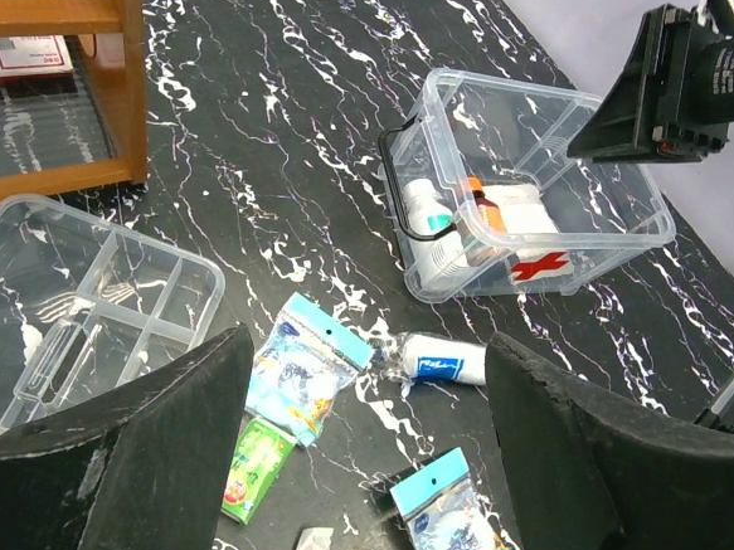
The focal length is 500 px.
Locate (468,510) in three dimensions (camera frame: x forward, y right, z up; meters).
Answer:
(0.356, 0.074, -0.172)

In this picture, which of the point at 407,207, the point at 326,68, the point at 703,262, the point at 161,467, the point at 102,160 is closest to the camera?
the point at 161,467

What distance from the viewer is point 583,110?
47.8 cm

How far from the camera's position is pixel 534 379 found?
103 mm

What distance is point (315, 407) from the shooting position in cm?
35.2

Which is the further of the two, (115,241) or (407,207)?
(407,207)

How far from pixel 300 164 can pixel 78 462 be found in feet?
1.378

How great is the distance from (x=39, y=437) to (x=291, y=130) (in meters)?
0.441

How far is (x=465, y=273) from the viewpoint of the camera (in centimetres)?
38.9

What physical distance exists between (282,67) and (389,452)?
391 millimetres

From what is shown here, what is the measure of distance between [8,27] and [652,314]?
1.985ft

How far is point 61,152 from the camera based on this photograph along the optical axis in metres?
0.384

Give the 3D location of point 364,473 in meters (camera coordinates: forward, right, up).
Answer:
(0.357, -0.002, -0.145)

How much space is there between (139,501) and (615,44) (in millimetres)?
807

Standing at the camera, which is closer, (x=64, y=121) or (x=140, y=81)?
(x=140, y=81)

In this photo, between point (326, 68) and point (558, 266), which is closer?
point (558, 266)

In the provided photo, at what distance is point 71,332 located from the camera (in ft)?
1.082

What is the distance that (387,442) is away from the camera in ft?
1.226

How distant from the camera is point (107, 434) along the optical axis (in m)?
0.072

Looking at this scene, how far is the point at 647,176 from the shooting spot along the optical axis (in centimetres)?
44.4

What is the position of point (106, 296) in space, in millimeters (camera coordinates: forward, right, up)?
(349, -184, -15)

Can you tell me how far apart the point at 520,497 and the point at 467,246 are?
267 millimetres

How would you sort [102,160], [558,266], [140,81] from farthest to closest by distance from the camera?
[558,266]
[102,160]
[140,81]
